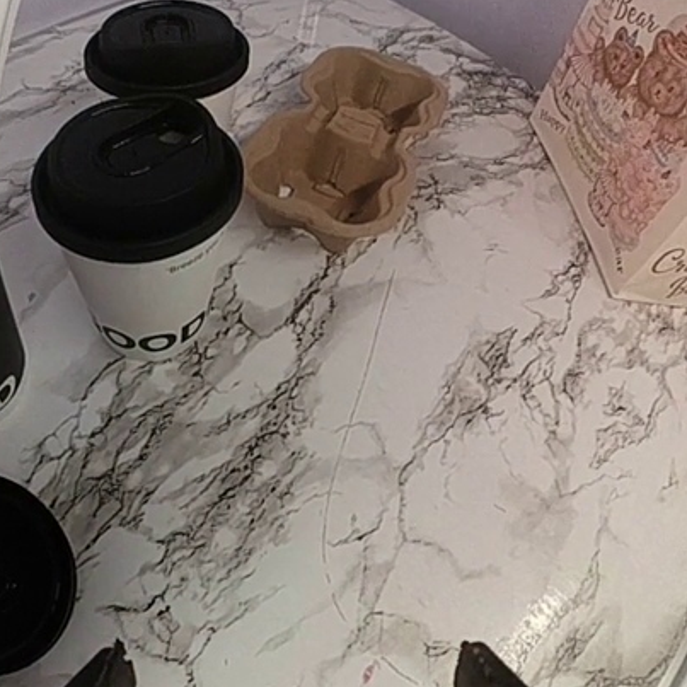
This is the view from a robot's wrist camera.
> Wiping the photo from its left edge toward its right edge, which gets reached sooner, the brown pulp cup carrier or the black lid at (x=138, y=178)?
the black lid
> Which direction in the picture, left or right, would the black lid travel if it were pushed directly toward the gripper?
right
> Is `depth(the black lid) - depth(the brown pulp cup carrier)` positive or negative?
negative
